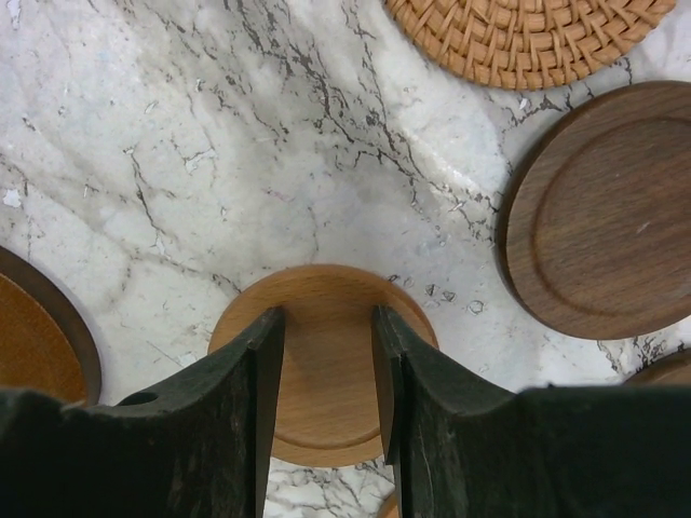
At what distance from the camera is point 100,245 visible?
149 millimetres

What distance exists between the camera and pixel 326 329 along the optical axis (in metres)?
0.16

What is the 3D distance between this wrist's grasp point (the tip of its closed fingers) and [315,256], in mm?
21

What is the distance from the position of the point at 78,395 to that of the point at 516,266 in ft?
0.55

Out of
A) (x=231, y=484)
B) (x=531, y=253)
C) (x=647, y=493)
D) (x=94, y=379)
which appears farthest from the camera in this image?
(x=94, y=379)

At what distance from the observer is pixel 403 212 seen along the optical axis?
146mm

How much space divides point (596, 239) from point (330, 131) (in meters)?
0.10

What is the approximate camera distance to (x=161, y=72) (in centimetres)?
12.8

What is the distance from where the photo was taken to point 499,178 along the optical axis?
0.14 metres

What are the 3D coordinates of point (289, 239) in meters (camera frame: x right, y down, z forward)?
(-0.020, -0.008, 0.149)

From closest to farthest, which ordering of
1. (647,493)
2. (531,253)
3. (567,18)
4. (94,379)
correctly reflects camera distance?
(647,493) < (567,18) < (531,253) < (94,379)

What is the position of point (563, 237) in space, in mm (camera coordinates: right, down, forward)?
(73, -8, 143)

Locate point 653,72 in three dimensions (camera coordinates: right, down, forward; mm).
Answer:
(95, -58, 130)

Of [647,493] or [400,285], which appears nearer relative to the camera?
[647,493]

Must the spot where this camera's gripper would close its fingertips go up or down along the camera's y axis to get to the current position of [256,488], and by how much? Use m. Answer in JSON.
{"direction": "down", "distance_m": 0.032}

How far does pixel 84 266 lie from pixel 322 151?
0.313 ft

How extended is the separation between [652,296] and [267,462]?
0.14m

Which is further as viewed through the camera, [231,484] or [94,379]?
[94,379]

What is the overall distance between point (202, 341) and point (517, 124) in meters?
0.14

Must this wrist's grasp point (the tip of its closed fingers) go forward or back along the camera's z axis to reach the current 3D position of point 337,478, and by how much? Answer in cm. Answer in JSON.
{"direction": "forward", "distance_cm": 4.3}

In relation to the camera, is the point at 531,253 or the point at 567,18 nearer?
the point at 567,18

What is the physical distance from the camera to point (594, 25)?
119 millimetres

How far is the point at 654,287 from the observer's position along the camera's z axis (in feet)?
0.49

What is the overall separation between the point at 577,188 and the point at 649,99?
0.103 ft

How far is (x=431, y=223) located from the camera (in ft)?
0.48

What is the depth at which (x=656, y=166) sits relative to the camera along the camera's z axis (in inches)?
5.29

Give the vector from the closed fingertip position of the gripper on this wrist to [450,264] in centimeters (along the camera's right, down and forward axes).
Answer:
(4.4, -1.7, 0.4)
